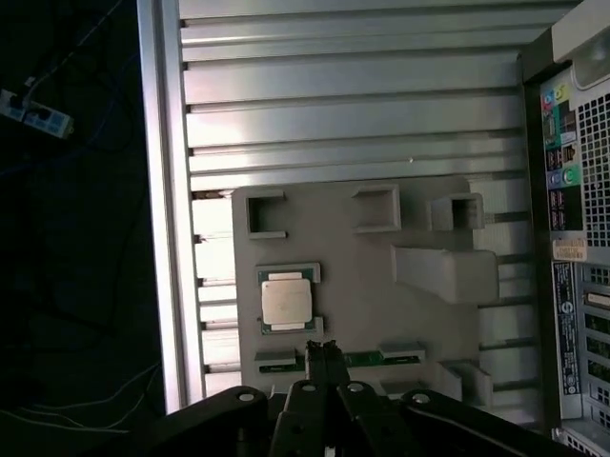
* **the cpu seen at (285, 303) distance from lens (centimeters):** 32
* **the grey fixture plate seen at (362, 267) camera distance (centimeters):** 34
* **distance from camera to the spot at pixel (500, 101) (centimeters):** 35
